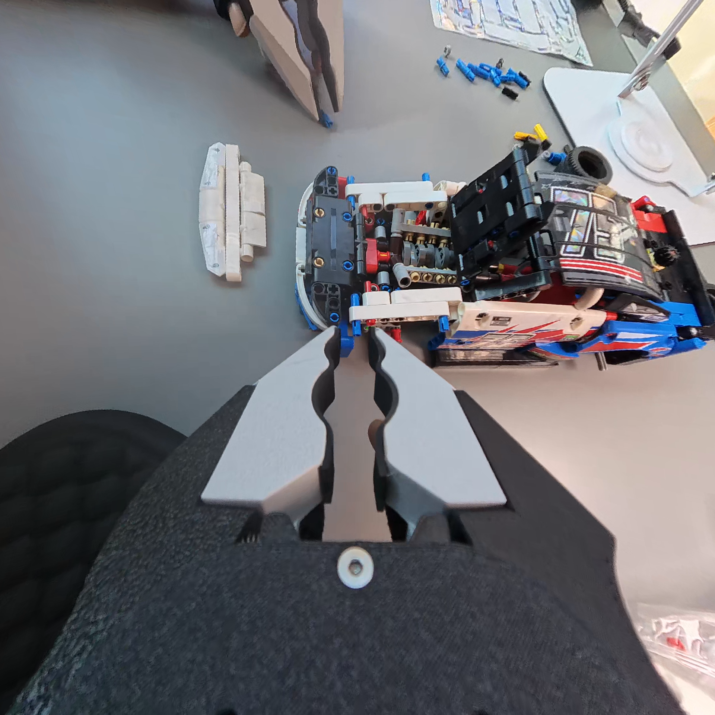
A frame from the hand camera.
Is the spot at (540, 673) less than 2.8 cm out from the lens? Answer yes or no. No.
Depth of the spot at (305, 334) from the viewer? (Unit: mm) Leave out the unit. 189
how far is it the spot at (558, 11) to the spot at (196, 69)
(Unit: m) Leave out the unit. 0.439
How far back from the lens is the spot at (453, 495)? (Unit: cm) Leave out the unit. 6.4
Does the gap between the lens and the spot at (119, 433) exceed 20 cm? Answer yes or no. No.
